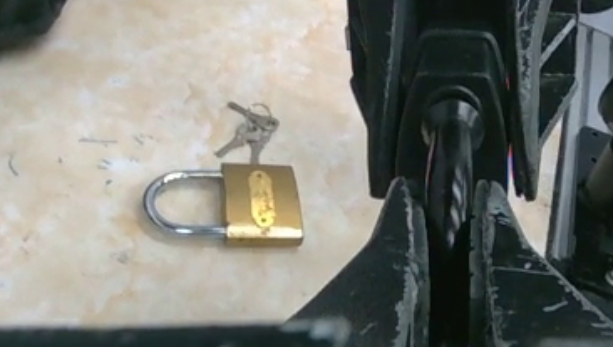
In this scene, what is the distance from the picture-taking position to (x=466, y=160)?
0.143 metres

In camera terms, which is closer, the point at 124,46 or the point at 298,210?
the point at 298,210

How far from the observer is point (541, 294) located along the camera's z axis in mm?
88

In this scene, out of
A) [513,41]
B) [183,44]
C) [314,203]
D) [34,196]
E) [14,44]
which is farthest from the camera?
[183,44]

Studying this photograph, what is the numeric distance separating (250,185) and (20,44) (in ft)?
0.723

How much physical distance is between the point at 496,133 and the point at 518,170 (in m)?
0.019

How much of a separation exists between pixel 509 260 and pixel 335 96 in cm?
53.0

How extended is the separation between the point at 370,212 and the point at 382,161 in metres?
0.354

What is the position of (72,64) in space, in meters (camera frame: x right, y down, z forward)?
(-0.173, -0.084, 0.588)

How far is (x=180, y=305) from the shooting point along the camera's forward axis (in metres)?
0.461

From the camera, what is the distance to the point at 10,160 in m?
0.513

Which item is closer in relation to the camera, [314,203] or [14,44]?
[314,203]

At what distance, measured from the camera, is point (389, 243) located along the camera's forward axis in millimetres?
112

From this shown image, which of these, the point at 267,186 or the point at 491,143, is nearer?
the point at 491,143

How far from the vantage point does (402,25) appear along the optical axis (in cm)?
20.3

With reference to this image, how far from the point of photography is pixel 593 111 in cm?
69.5

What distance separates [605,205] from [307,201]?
0.789ft

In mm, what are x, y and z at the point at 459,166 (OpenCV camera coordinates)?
(30, -1, 141)

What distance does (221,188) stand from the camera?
527 mm

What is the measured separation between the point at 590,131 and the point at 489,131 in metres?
0.543

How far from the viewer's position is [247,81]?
0.616 metres

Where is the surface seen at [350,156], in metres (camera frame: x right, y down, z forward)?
(0.036, -0.013, 0.578)

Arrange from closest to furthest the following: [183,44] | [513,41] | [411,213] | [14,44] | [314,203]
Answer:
[411,213] → [513,41] → [314,203] → [14,44] → [183,44]
